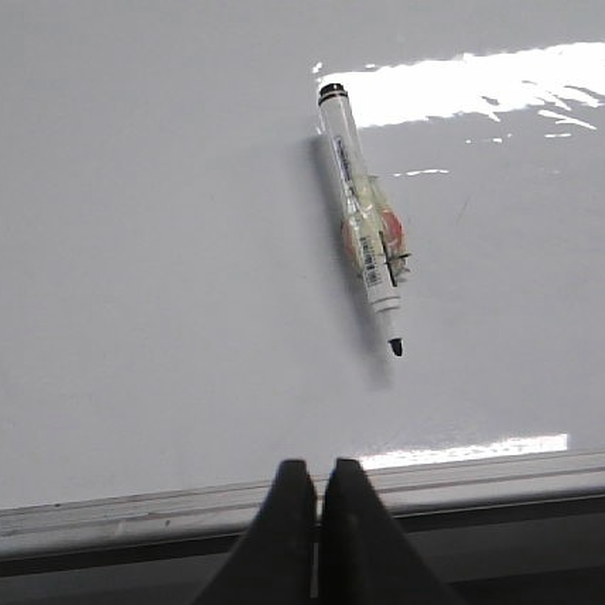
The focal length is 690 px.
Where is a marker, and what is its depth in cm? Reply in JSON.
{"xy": [372, 229], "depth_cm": 32.3}
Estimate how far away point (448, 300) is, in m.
0.342
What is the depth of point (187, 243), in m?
0.343
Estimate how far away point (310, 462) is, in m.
0.318
